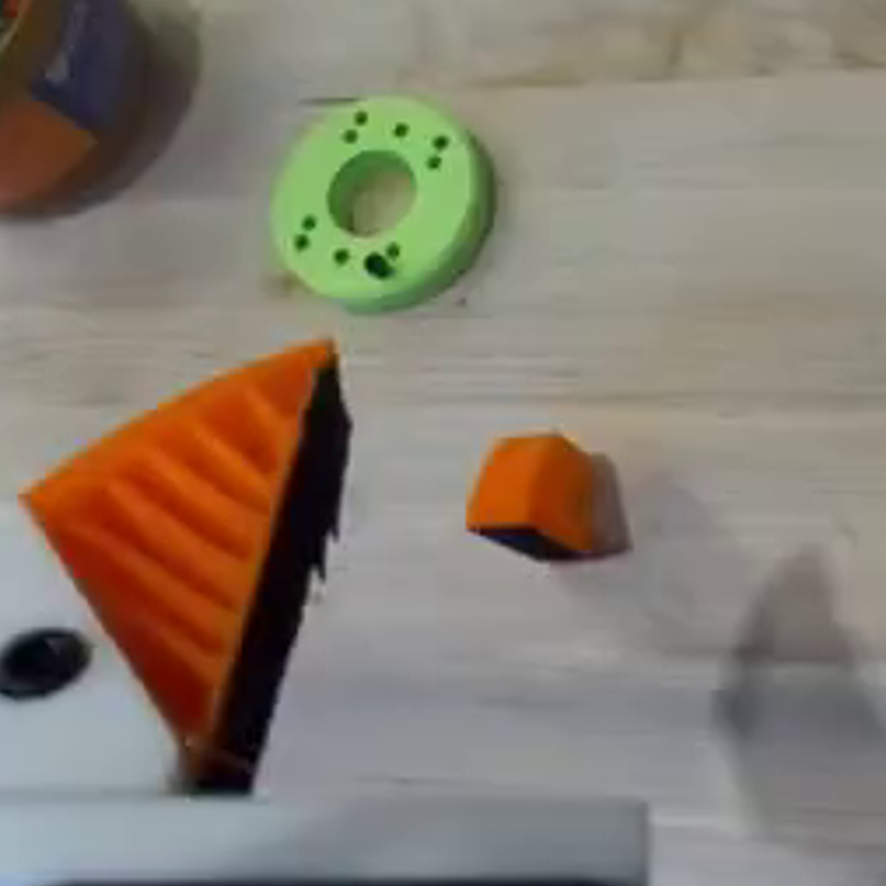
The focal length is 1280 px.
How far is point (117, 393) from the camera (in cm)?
53.4
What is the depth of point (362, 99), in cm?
55.1
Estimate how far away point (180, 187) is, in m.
0.56
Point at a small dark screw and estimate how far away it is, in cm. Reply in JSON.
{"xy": [40, 660], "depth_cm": 13.8}
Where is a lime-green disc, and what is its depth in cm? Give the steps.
Pixel: (383, 134)
Edge pixels: (336, 298), (430, 110)
Size in pixels = sqrt((430 - 336)^2 + (298 - 110)^2) = 210 px
Real size: about 8.5 cm
Depth = focal length * real size / size in pixels = 1280 * 8.5 / 210 = 51.8 cm
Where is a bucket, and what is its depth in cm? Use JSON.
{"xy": [33, 127], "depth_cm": 50.9}
